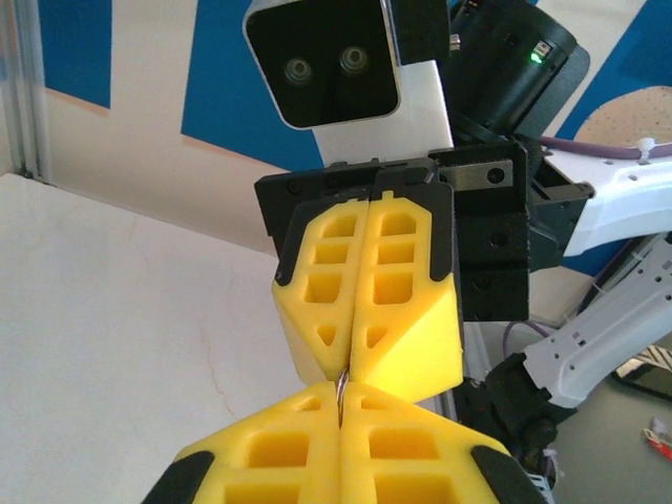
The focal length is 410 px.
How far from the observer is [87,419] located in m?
0.408

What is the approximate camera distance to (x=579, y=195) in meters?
0.248

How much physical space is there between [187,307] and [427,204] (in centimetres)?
49.6

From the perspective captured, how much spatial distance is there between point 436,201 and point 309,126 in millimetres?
56

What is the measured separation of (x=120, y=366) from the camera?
1.512ft

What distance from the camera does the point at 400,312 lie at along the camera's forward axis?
3.92 inches

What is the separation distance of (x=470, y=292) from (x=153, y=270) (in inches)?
20.80

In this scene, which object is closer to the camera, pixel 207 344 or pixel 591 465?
pixel 207 344

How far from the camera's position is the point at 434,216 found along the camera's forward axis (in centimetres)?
12.0

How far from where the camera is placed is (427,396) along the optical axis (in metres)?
0.106

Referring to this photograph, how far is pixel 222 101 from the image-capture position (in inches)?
24.39

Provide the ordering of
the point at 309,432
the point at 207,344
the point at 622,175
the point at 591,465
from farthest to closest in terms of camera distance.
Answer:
the point at 591,465, the point at 207,344, the point at 622,175, the point at 309,432

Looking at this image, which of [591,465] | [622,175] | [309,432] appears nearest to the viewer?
[309,432]

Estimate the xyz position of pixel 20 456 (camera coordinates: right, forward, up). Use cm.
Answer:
(-28.4, 36.7, -18.4)

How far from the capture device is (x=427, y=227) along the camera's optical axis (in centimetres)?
11.7

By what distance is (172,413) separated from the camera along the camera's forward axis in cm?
44.0

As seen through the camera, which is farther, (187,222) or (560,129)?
(187,222)

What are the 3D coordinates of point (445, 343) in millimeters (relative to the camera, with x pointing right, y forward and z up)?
(28, 104, -23)

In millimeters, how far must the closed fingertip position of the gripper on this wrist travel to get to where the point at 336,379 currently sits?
6

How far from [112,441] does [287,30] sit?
0.427 meters

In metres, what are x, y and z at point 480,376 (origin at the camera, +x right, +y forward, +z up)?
(0.223, 0.639, -0.194)

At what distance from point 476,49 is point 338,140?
8.9 cm

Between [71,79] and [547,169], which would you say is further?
[71,79]

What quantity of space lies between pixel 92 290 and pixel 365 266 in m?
0.526

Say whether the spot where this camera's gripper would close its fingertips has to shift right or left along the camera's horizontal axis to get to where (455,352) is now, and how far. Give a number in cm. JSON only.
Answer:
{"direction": "right", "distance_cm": 2.9}

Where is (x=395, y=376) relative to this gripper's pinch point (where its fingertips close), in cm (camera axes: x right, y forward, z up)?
(1.2, 0.3, 0.5)

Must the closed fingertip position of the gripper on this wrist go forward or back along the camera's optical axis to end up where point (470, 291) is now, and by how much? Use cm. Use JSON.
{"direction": "forward", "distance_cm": 6.8}
